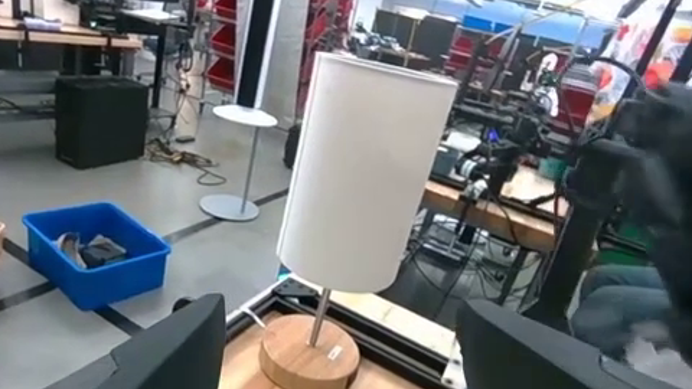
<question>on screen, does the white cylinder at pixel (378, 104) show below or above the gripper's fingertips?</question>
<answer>above</answer>
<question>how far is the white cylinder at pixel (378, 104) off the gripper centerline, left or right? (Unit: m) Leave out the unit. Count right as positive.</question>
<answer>+0.061</answer>
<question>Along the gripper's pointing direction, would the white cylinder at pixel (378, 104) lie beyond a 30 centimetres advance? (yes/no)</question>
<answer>yes</answer>
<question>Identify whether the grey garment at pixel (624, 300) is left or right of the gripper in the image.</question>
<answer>right</answer>
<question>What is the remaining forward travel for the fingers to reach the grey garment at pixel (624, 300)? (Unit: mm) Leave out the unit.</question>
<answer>196</answer>
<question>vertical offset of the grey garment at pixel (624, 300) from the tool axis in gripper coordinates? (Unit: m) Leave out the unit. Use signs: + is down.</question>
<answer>+0.098</answer>
